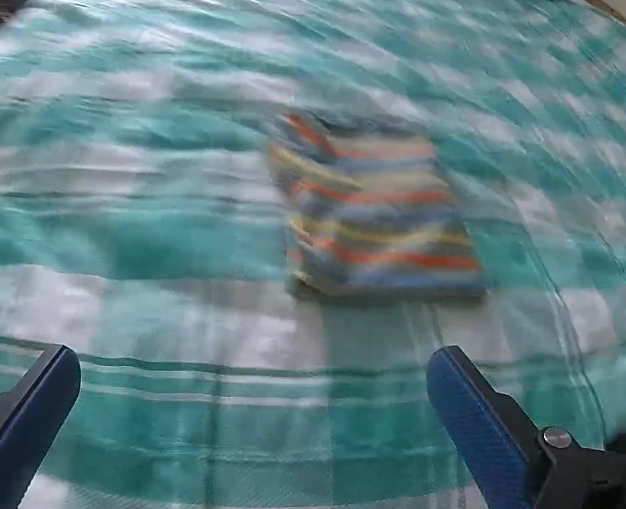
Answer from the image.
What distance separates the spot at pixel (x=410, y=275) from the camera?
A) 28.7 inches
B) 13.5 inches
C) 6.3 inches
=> B
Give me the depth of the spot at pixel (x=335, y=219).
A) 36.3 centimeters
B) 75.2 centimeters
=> A
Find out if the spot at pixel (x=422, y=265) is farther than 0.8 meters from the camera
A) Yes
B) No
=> B
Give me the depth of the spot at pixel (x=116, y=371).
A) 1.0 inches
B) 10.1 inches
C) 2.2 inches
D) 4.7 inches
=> B
